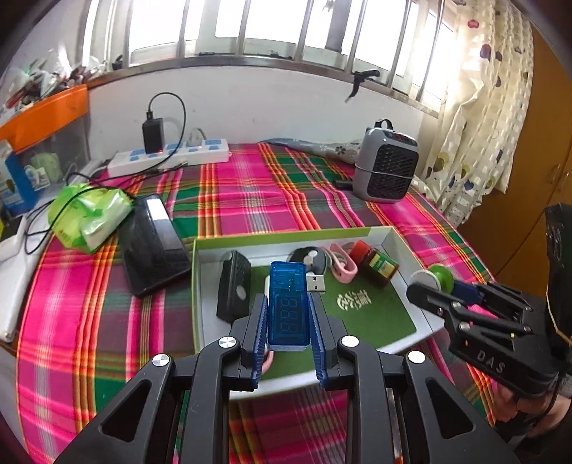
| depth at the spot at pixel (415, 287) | 14.3 cm |
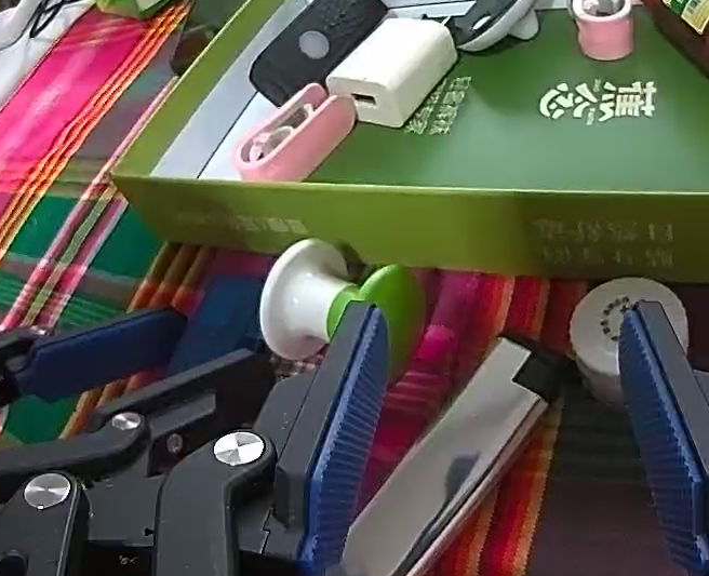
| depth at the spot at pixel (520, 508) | 14.1 cm |
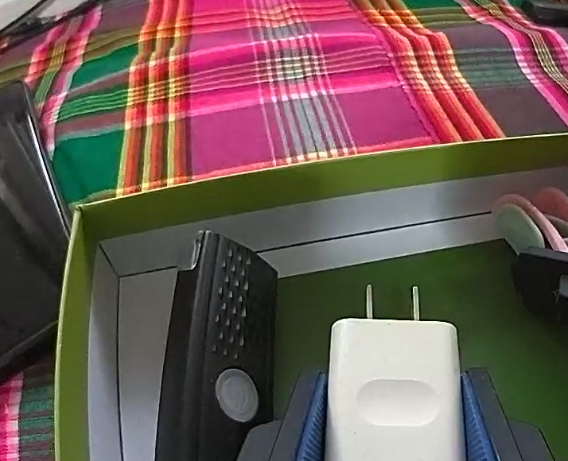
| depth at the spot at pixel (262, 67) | 21.8 cm |
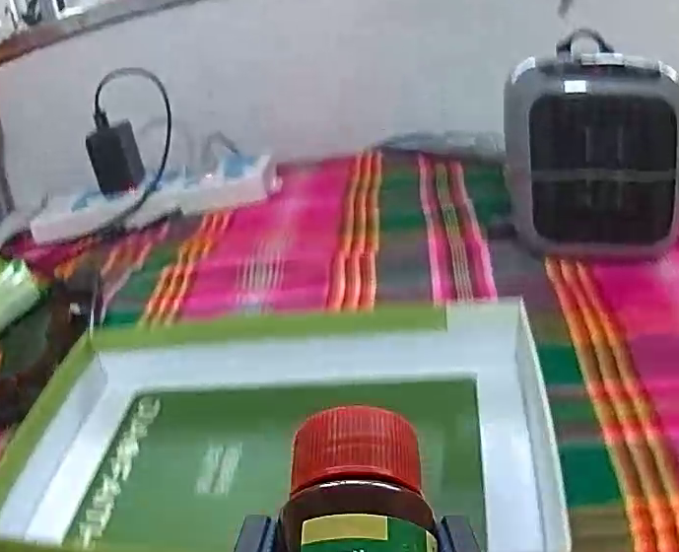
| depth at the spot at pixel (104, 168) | 55.2 cm |
